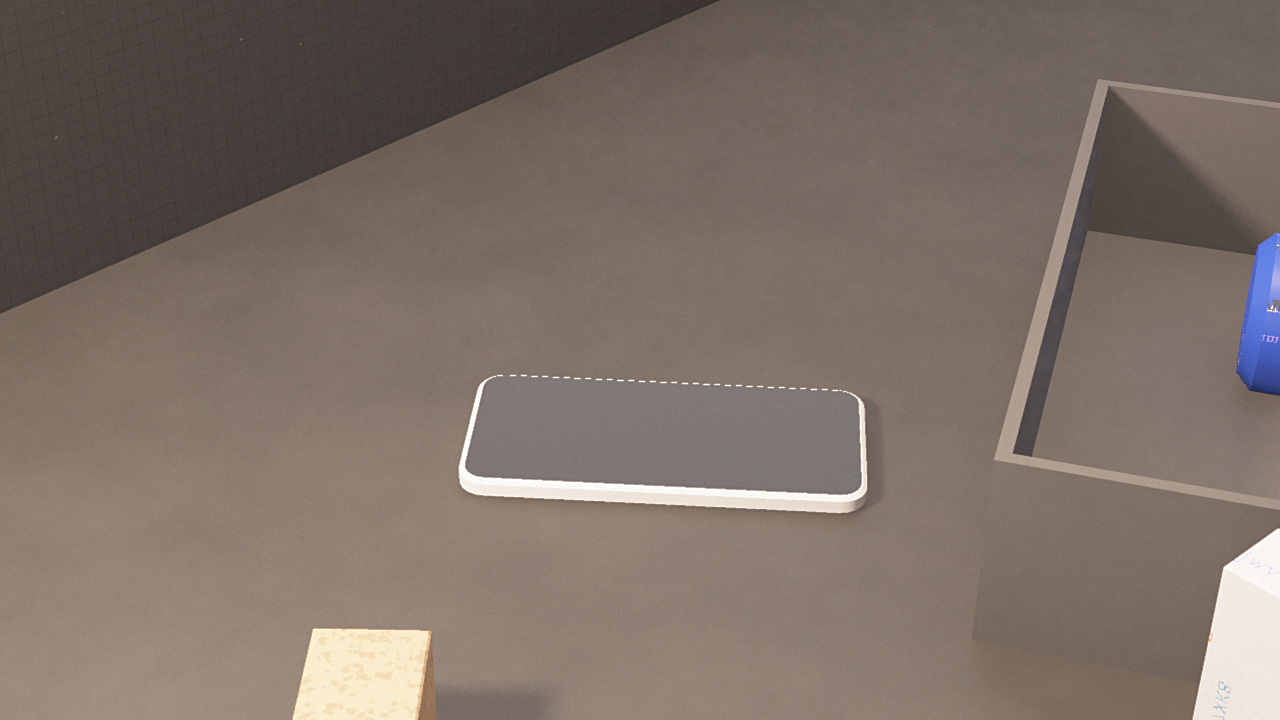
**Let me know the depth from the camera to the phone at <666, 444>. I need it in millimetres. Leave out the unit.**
794

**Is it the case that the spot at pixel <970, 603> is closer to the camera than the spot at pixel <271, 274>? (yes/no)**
Yes

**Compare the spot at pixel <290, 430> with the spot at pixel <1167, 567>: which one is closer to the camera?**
spot at pixel <1167, 567>

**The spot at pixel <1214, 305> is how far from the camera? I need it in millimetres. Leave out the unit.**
894

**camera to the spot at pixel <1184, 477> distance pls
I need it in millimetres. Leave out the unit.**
788

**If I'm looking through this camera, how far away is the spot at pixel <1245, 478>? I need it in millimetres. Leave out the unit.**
788

